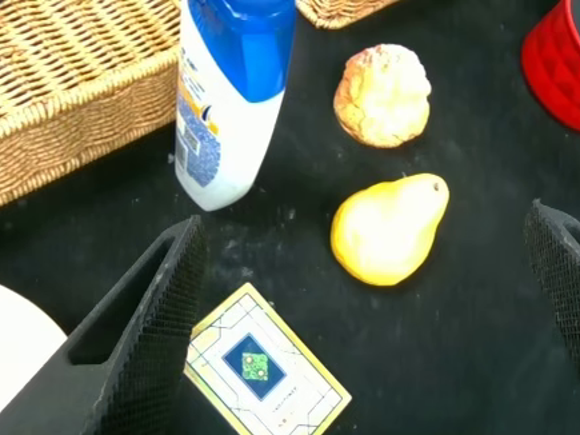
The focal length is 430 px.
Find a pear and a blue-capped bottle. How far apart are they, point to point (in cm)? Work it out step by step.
Pear: at (387, 219), depth ≈ 27.0 cm
Blue-capped bottle: at (236, 31), depth ≈ 15.2 cm
Difference across the image ≈ 9.2 cm
Depth difference = 27.0 − 15.2 = 11.8 cm
Straight-line distance = √(difference across the image² + depth difference²) = √(9.2² + 11.8²) = 15.0 cm
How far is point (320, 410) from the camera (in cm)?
25.7
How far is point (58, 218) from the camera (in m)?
0.26
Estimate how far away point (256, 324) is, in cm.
26.1
